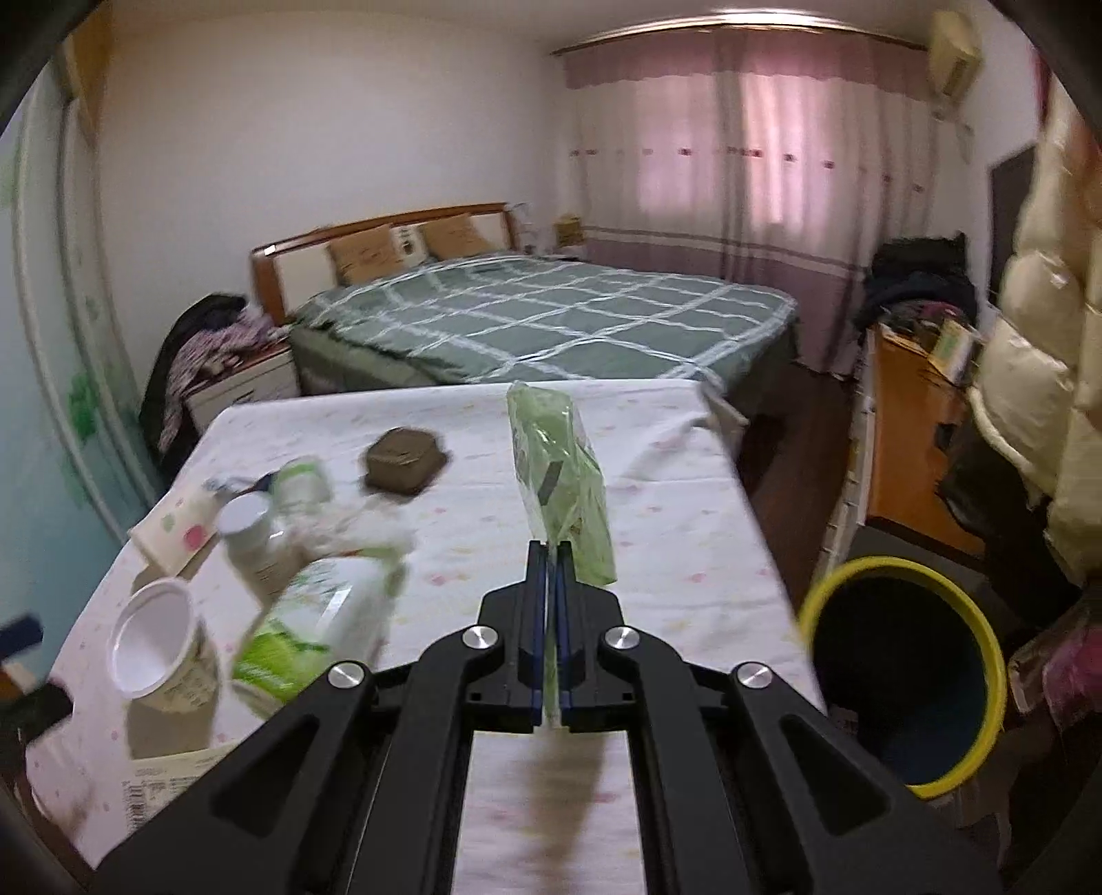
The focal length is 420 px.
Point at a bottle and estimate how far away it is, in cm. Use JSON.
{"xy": [258, 542], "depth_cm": 19.5}
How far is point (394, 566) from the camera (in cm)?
25.3
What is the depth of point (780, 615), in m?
0.220
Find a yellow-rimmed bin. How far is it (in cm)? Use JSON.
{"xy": [862, 635], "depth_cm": 30.0}
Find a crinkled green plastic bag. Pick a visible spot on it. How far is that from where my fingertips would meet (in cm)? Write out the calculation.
Where the fingertips would meet: pixel (549, 567), depth: about 12.9 cm
Crinkled green plastic bag: pixel (560, 476), depth: about 12.9 cm
Forward = object depth - fingertip depth = 12.9 - 12.9 = 0.0 cm
Right of the fingertips: about 0.3 cm
Down from the fingertips: about -2.9 cm
Distance = sqrt(forward^2 + right^2 + down^2) = sqrt(0.0^2 + 0.3^2 + (-2.9)^2) = 2.9 cm
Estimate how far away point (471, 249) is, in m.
2.524
